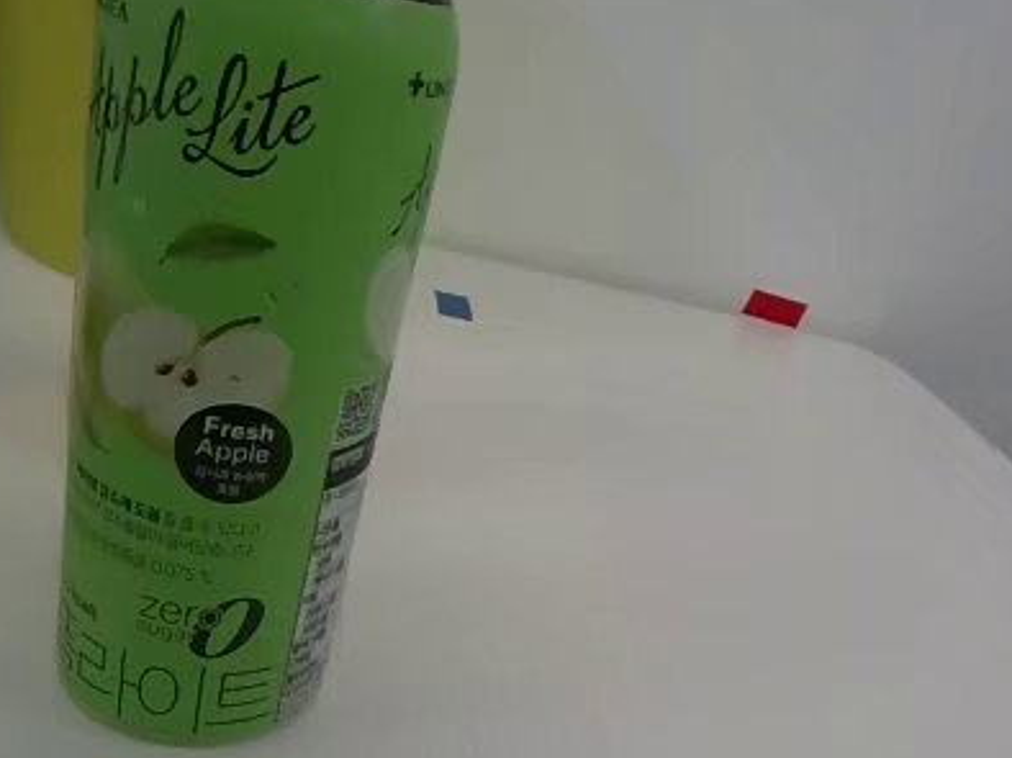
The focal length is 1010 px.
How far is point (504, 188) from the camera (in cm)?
61.0
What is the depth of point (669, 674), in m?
0.31
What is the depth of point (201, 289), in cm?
17.3
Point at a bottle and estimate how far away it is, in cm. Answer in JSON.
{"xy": [276, 75], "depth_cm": 15.7}
